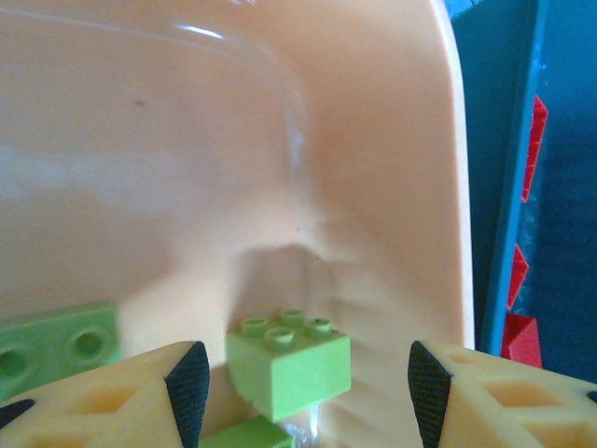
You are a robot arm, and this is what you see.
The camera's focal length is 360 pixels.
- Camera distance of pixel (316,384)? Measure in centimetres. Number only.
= 11.5
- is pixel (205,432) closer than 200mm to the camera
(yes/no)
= Yes.
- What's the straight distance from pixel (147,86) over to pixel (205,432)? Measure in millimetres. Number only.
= 115
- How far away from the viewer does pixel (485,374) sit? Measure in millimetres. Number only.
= 70
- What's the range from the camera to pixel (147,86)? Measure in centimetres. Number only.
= 11.1
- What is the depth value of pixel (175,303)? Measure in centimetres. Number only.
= 11.8
